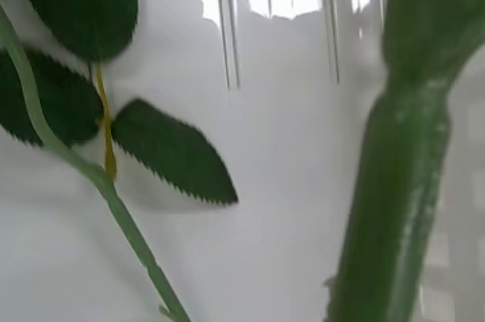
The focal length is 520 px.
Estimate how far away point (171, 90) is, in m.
0.215
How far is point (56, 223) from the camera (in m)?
0.203
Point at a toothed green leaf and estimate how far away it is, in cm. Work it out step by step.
Position in the image: (184, 156)
Opposite edges: (121, 112), (235, 194)
Span in pixels = sqrt((235 - 121)**2 + (194 - 112)**2) = 140 px
Real span ~ 5.5 cm
Distance = focal length * real span / span in pixels = 520 * 5.5 / 140 = 20.4 cm
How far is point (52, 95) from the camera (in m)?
0.191
